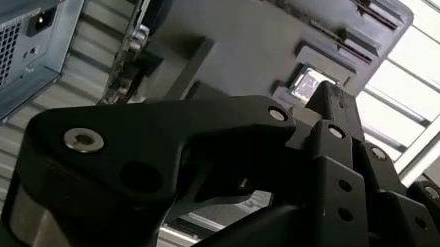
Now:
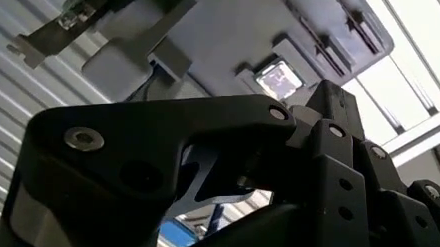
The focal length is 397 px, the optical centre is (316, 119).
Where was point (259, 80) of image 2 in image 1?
[294, 92]
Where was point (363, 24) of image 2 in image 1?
[372, 5]
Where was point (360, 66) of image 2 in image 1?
[386, 46]
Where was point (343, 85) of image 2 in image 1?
[377, 70]
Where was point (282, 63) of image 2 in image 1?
[309, 69]
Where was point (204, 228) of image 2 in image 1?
hidden
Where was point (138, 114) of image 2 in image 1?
on the gripper
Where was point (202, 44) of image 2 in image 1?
[233, 77]
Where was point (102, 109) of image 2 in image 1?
on the gripper
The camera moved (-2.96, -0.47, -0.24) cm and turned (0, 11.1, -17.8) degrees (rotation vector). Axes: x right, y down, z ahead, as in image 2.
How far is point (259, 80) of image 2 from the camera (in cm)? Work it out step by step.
Same point in image 1: (294, 92)
Lens distortion: small
Without the rotation = (294, 92) rotated by (0, -11.1, 17.8) degrees = (226, 74)
Shift in x = 226 - 259 = -33 px
Pixels from centre = 226 - 316 = -90 px
Depth = (focal length * move right - pixels from centre * move ahead) / shift = (397 * (-2.96) - (-90) * (-0.24)) / (-33) = (-1175.12 - 21.6) / (-33) = -1196.72 / (-33) = 36.3 cm
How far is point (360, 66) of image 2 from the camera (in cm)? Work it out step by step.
Same point in image 1: (386, 46)
Lens distortion: small
Without the rotation = (386, 46) rotated by (0, -11.1, 17.8) degrees = (328, 60)
Shift in x = 328 - 360 = -32 px
Pixels from centre = 328 - 316 = 12 px
Depth = (focal length * move right - pixels from centre * move ahead) / shift = (397 * (-2.96) - 12 * (-0.24)) / (-32) = (-1175.12 - (-2.88)) / (-32) = -1172.24 / (-32) = 36.6 cm
